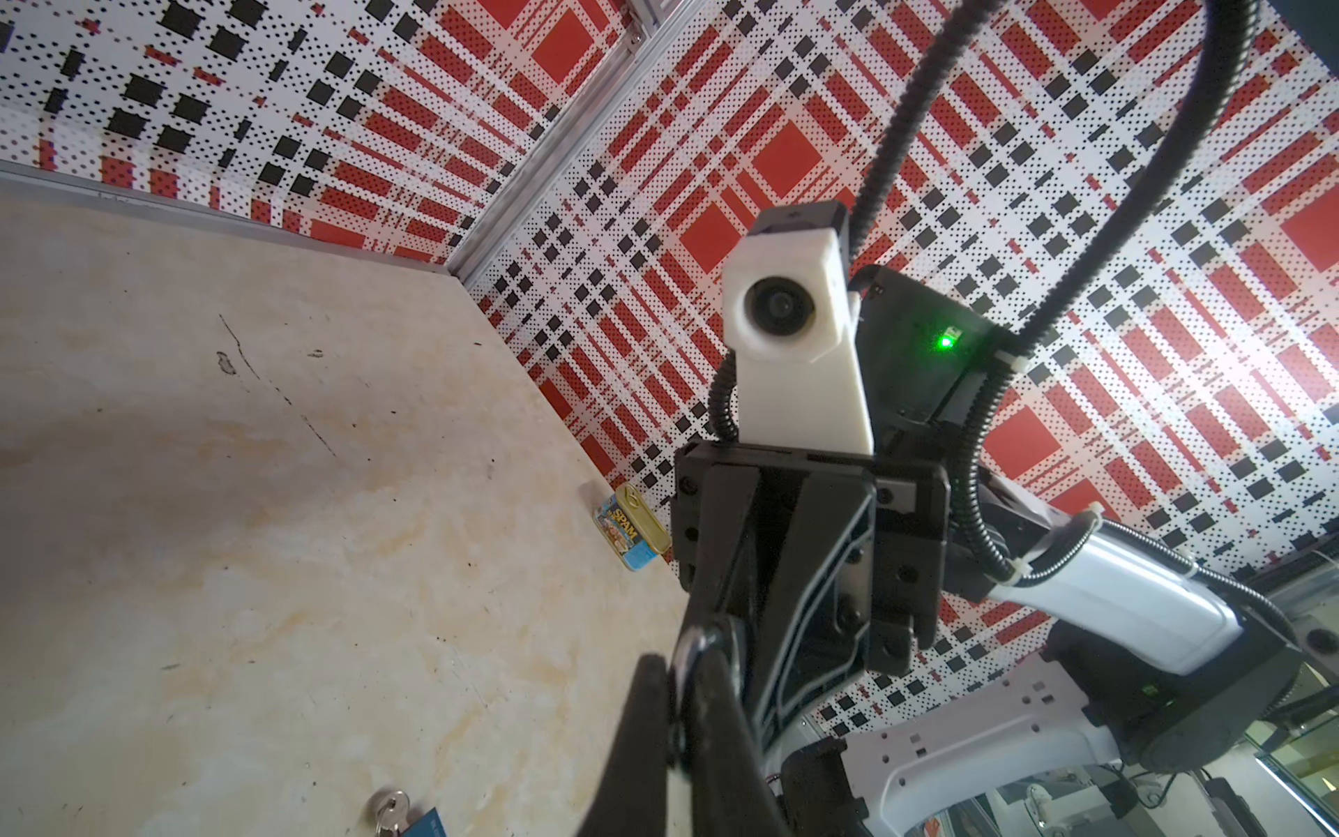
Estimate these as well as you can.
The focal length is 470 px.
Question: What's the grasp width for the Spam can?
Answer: 64 mm.

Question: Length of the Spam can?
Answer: 92 mm.

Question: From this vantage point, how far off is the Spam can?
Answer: 609 mm.

